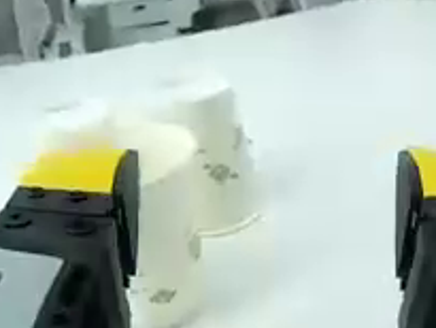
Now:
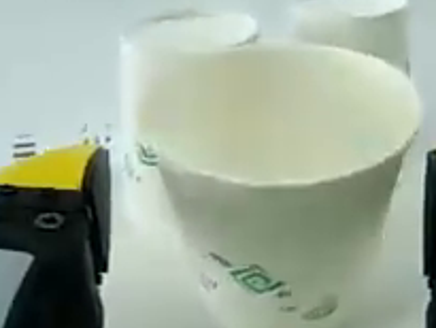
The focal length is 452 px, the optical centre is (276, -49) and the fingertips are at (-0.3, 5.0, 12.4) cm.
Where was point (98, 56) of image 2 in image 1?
[33, 147]
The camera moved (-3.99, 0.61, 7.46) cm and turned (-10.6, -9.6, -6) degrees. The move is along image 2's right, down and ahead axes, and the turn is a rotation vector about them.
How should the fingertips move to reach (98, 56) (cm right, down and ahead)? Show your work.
Same point in image 1: (33, 147)
Lens distortion: too large to triangulate
Estimated depth ~ 34.5 cm
Right of the camera ~ -14.6 cm
Down from the camera ~ 8.7 cm
Offset = (right, down, depth) - fingertips = (-14.6, 8.7, 34.5) - (-0.3, 5.0, 12.4) = (-14.3, 3.7, 22.1) cm
Would closing now pinch that exact spot? no
